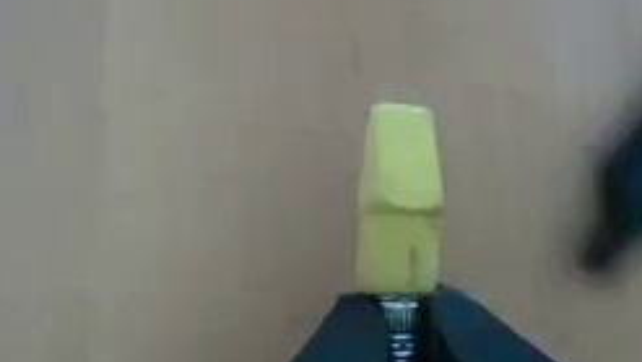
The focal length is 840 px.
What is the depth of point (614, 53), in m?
0.137
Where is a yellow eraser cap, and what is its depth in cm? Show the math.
Location: (398, 199)
Edge pixels: (359, 197), (442, 201)
Span in the image = sqrt((442 - 359)^2 + (201 - 197)^2) = 83 px
True span ≈ 1.1 cm
Depth = focal length * true span / span in the image = 840 * 1.1 / 83 = 11.1 cm
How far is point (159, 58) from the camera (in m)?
0.134
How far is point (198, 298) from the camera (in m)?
0.124
